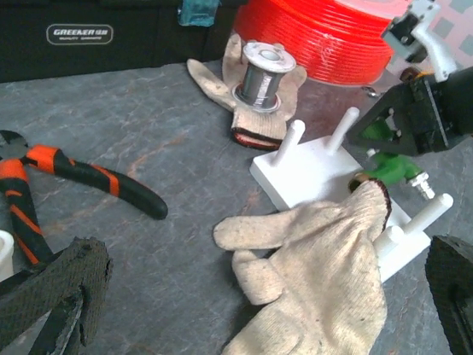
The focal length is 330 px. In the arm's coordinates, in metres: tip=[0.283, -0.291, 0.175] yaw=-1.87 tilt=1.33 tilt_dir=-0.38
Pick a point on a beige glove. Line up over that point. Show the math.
Beige glove: pixel (321, 265)
Spot straight below the gripper: below the image
Gap right in the image: about 0.077 m
Gap up in the image: about 0.090 m
Image right, in the arm's axes = (cos(yaw), sin(yaw)) = (cos(-1.87), sin(-1.87)) = (-0.295, -0.956)
Image up, in the arm's axes = (-sin(yaw), cos(yaw)) = (0.956, -0.295)
Move = gap right * image right + gap up * image up = 0.077 * (-0.295, -0.956) + 0.090 * (0.956, -0.295) = (0.063, -0.100) m
New position = tip + move = (0.283, -0.291) + (0.063, -0.100) = (0.346, -0.391) m
Length of the move = sqrt(0.063^2 + (-0.100)^2) = 0.118 m
Already lined up (within 0.02 m)? 0.118 >= 0.02, so no
